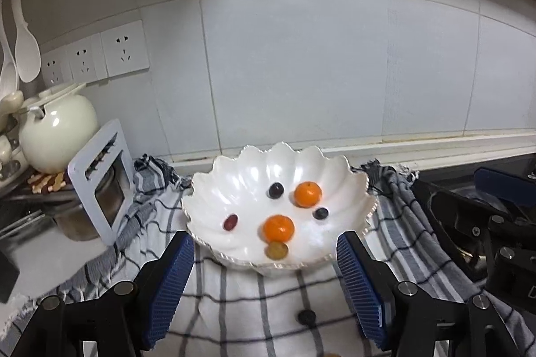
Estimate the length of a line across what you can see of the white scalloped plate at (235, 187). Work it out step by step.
Physical span ≈ 26.9 cm
Edges: (188, 221), (367, 192)
Span in the image = √((367 - 188)² + (221 - 192)²) = 181 px
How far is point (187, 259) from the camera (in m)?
0.109
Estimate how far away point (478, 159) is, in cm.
53.4
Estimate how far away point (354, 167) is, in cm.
51.9
